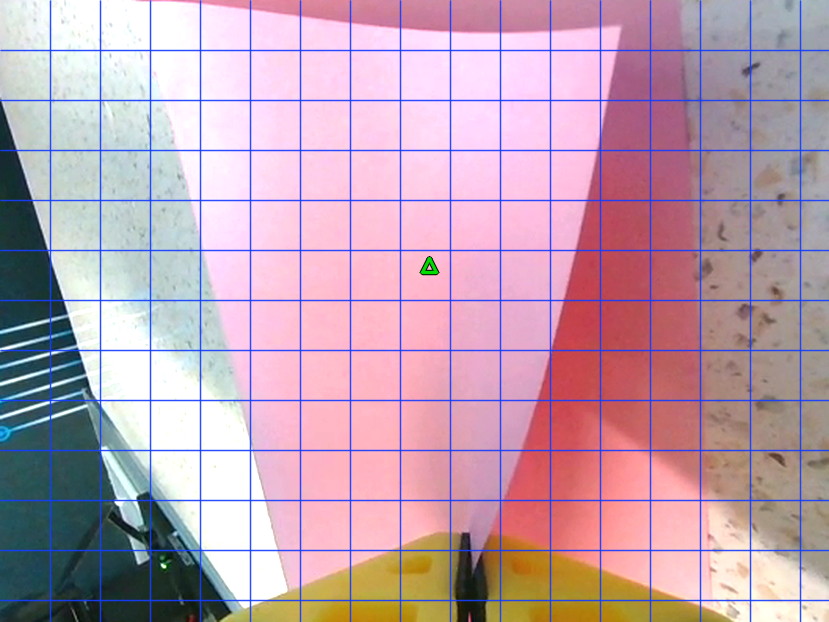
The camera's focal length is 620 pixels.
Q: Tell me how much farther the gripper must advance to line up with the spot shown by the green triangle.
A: ~3.5 cm.
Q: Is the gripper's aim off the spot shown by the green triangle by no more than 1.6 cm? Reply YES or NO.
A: NO.
